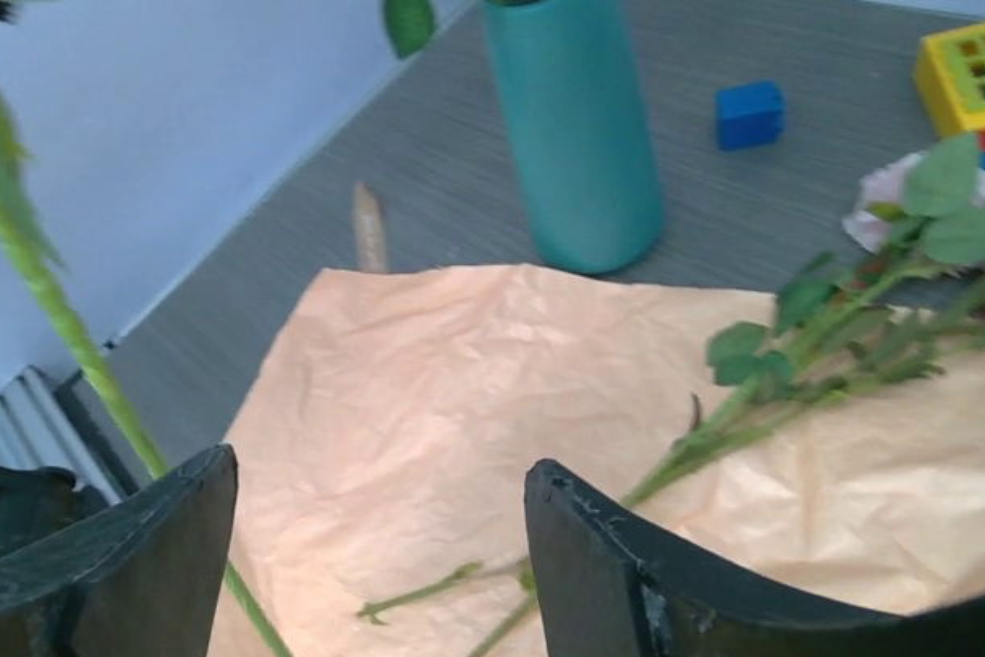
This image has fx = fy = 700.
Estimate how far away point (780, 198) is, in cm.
50.6
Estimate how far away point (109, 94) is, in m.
0.666
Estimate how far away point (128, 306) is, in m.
0.791
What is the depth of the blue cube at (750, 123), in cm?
51.6
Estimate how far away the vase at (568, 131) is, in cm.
44.3
